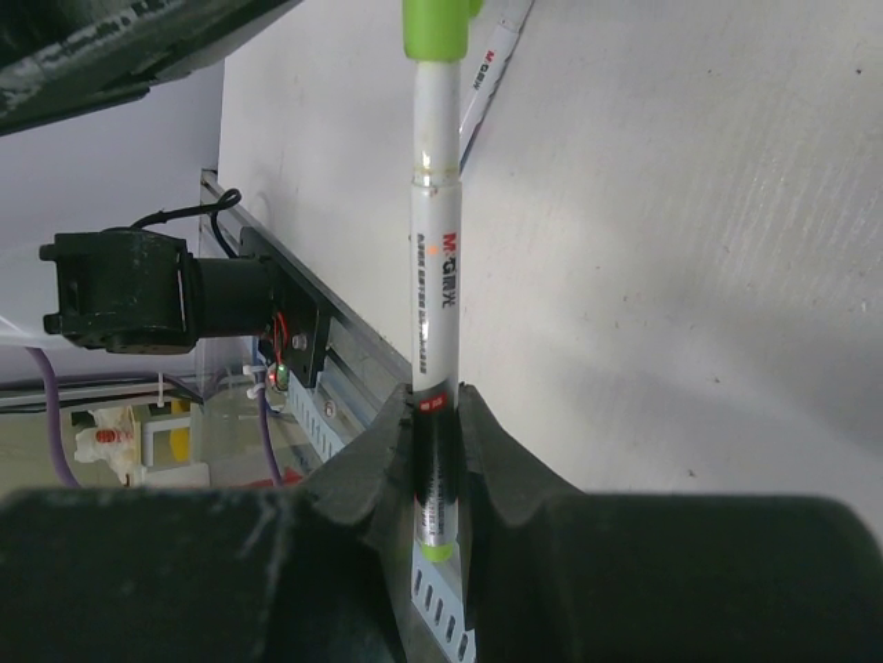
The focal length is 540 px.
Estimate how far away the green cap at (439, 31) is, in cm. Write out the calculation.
Real span ~ 1.1 cm
Edge pixels: (404, 31), (468, 31)
Span in pixels = 468 - 404 = 64 px
Distance from the camera = focal length * real span / span in pixels = 540 * 1.1 / 64 = 9.3 cm
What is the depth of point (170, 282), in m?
0.37
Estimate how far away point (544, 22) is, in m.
0.20
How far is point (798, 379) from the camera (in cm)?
13.2
